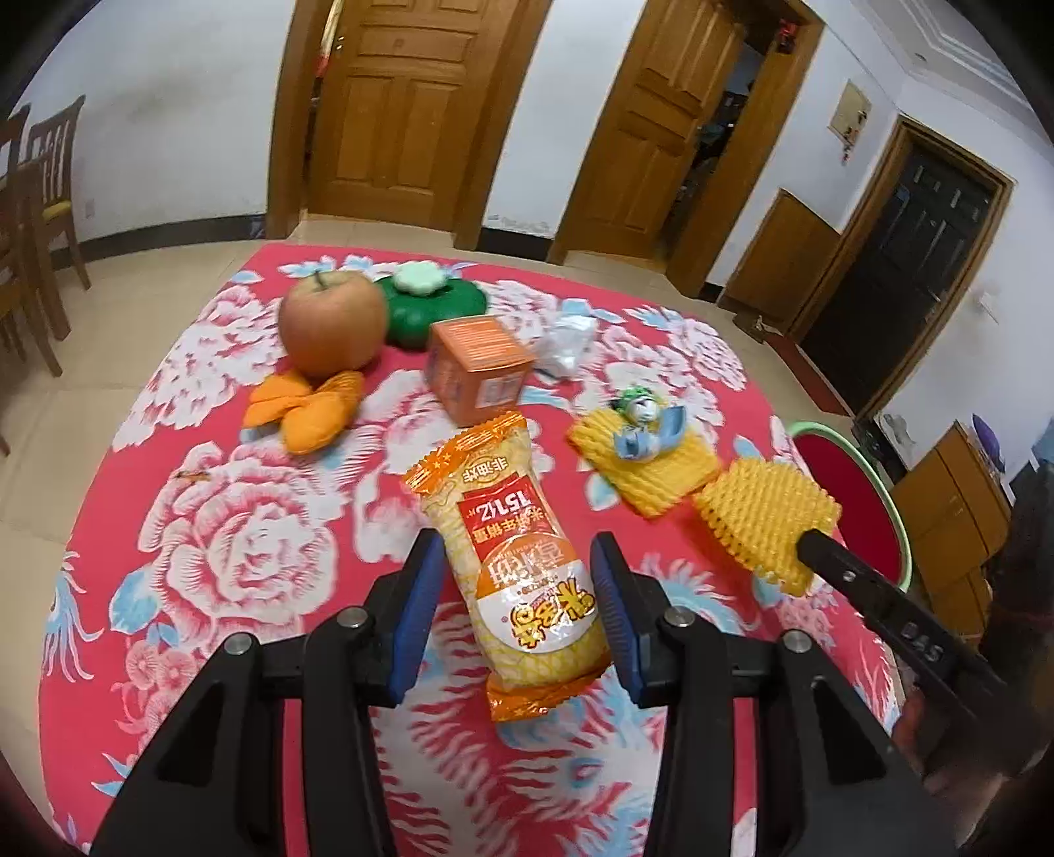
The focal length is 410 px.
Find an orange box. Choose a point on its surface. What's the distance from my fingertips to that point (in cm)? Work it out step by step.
Where the fingertips would meet: at (522, 542), depth ~ 13.1 cm
Orange box: at (477, 367), depth ~ 21.1 cm
Ahead = object depth - fingertip depth = 21.1 - 13.1 = 8.0 cm
Right of the fingertips ~ -2.3 cm
Down from the fingertips ~ -7.1 cm
Distance = sqrt(ahead**2 + right**2 + down**2) = sqrt(8.0**2 + (-2.3)**2 + (-7.1)**2) = 10.9 cm
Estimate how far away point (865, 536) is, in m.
0.39
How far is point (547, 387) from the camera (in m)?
0.29
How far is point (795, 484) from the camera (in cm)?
19.6
